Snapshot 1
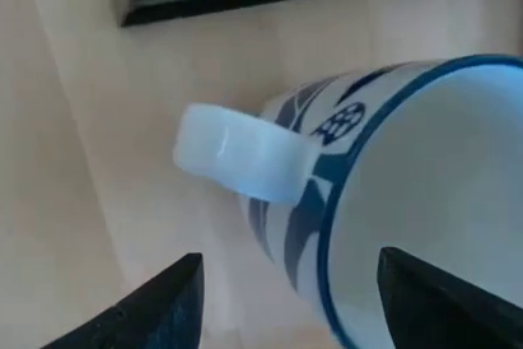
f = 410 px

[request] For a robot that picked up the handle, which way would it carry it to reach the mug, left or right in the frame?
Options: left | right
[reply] right
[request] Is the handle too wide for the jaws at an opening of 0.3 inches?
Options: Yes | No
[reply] Yes
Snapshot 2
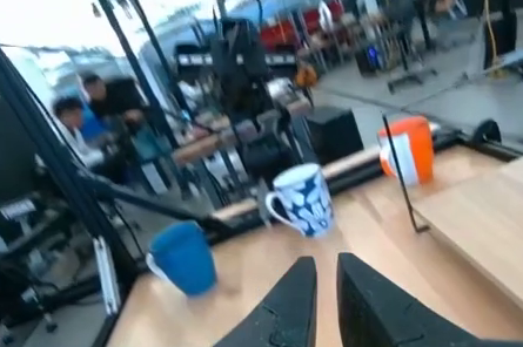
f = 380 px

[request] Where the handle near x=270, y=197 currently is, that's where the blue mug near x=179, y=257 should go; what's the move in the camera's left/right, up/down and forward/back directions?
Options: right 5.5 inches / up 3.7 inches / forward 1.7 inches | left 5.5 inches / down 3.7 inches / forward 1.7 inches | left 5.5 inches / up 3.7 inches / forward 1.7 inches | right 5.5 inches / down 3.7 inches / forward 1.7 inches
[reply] right 5.5 inches / up 3.7 inches / forward 1.7 inches
